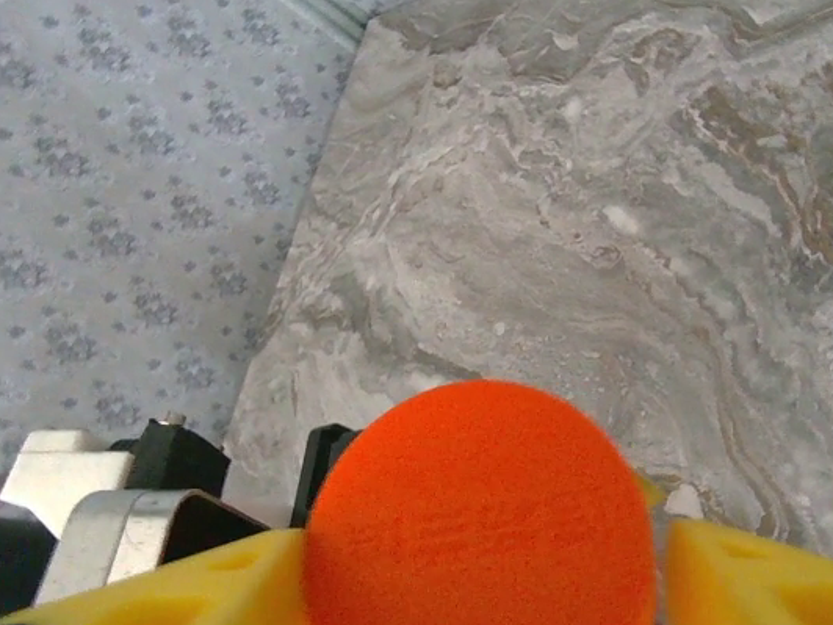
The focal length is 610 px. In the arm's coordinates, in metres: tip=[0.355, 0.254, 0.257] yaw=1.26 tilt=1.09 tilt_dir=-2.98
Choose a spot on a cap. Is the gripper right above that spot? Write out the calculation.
Cap: pixel (481, 534)
Where the gripper would land: (489, 555)
Gap right in the picture ≈ 0.007 m
Gap up in the picture ≈ 0.001 m
Picture right, in the arm's axes = (cos(yaw), sin(yaw)) = (cos(1.26), sin(1.26)) = (0.306, 0.952)
Picture up, in the arm's axes = (-sin(yaw), cos(yaw)) = (-0.952, 0.306)
Move = gap right × picture right + gap up × picture up = 0.007 × (0.306, 0.952) + 0.001 × (-0.952, 0.306) = (0.001, 0.007) m
Goal = tip + move = (0.355, 0.254) + (0.001, 0.007) = (0.356, 0.261) m
Length of the move = √(0.001² + 0.007²) = 0.007 m
Lined up (within 0.02 m)? 0.007 < 0.02, so yes
